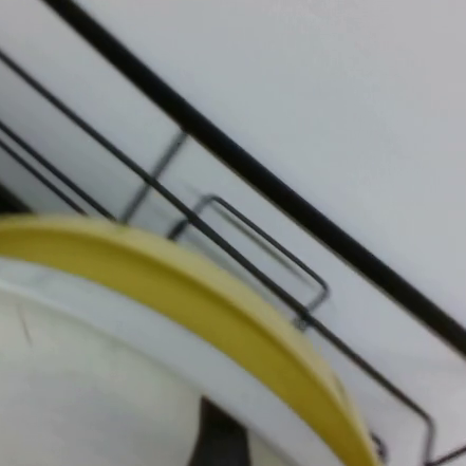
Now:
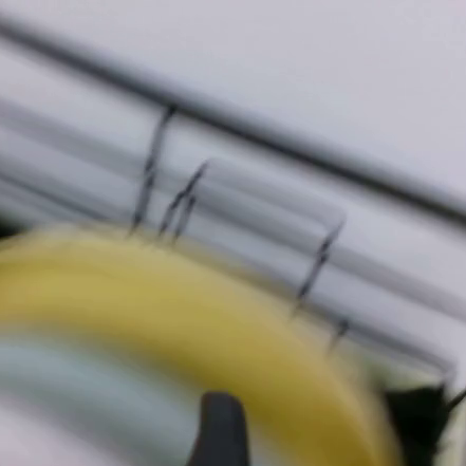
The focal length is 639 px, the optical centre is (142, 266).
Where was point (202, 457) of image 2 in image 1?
on the gripper
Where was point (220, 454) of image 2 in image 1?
on the gripper
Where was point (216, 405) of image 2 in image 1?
on the gripper
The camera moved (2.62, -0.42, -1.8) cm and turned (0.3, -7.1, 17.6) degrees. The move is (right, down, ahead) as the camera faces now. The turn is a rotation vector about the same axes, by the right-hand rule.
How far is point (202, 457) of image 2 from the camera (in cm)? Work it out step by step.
Match in image 1: it moves with the camera, so can't triangulate
Estimated depth ≈ 9.1 cm
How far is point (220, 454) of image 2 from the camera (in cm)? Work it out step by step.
Match in image 1: it moves with the camera, so can't triangulate
Estimated depth ≈ 9.2 cm
